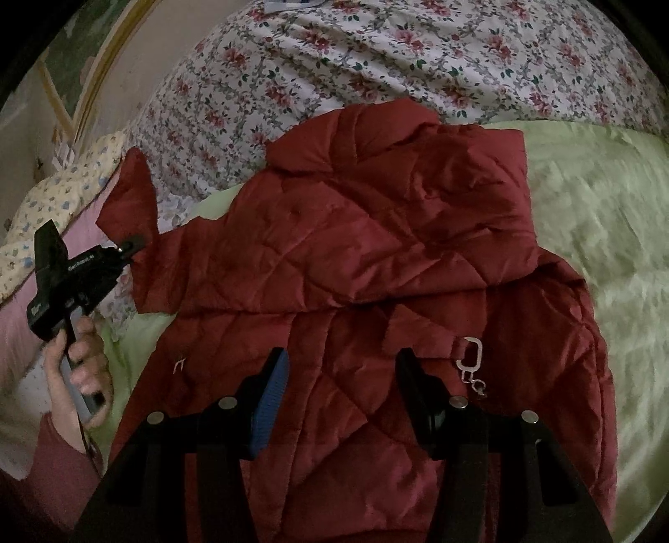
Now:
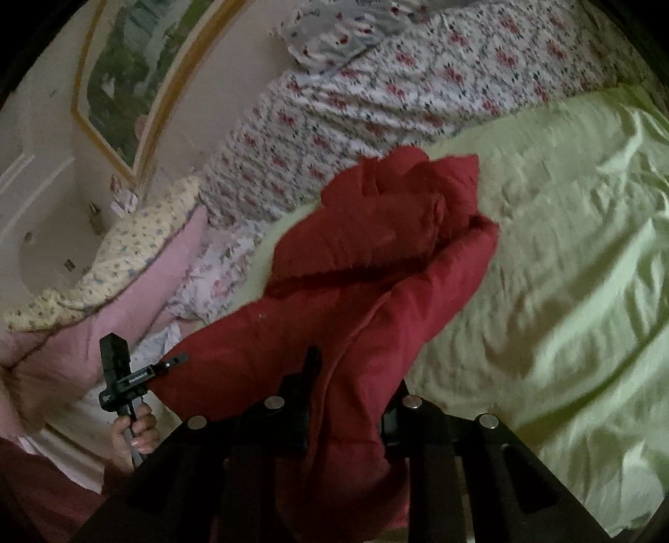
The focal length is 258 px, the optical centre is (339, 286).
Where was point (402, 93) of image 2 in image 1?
[419, 45]
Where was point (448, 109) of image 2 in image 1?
[484, 86]
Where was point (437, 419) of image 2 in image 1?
on the gripper
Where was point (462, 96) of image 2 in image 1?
[506, 76]
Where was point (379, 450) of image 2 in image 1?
on the gripper
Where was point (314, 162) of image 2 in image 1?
[261, 123]
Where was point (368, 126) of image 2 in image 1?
[355, 81]
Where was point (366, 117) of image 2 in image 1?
[355, 67]
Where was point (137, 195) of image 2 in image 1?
[74, 150]
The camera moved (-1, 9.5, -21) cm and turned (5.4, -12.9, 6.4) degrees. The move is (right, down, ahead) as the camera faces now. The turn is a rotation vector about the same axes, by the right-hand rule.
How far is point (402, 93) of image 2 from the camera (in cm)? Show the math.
In image 1: (419, 45)
Lens distortion: too large to triangulate
Estimated depth ≈ 45.4 cm
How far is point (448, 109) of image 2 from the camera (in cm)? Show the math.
In image 1: (484, 86)
Lens distortion: too large to triangulate
Estimated depth ≈ 43.4 cm
